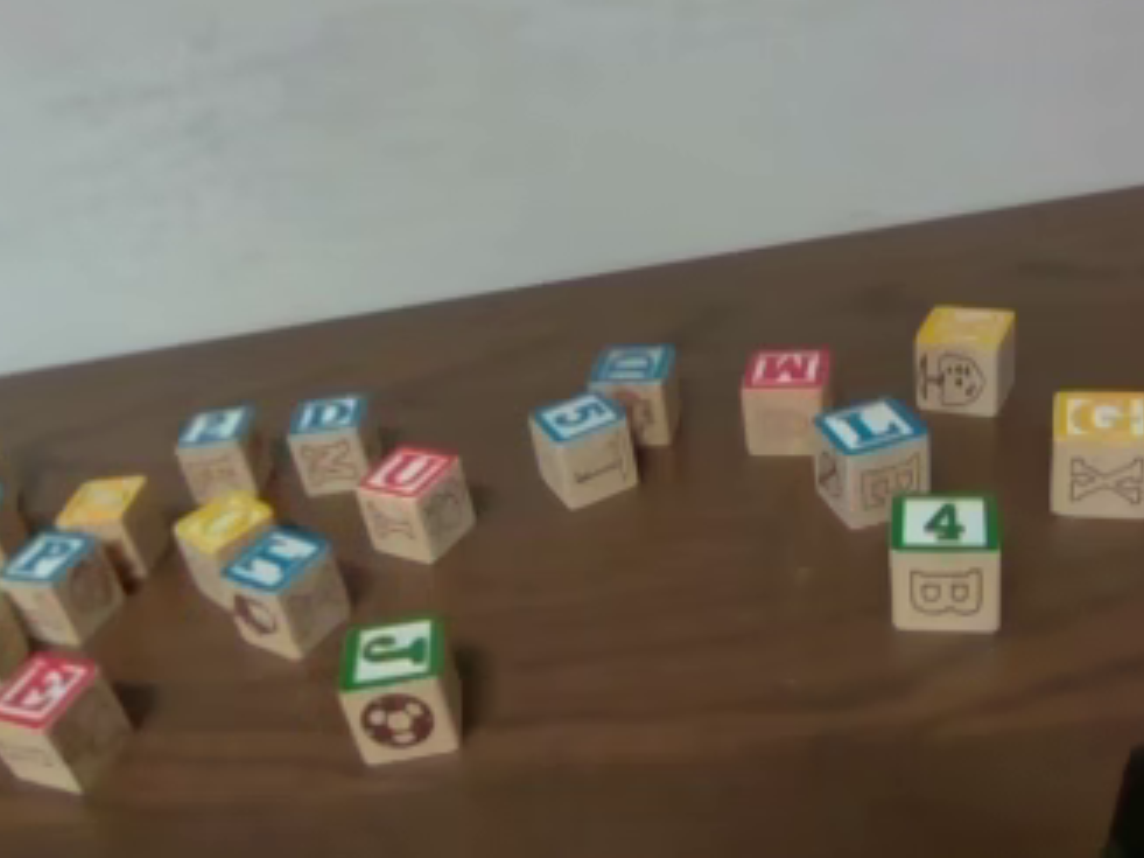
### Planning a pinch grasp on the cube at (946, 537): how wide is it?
Around 2.9 centimetres

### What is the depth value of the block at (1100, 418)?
Around 36.3 centimetres

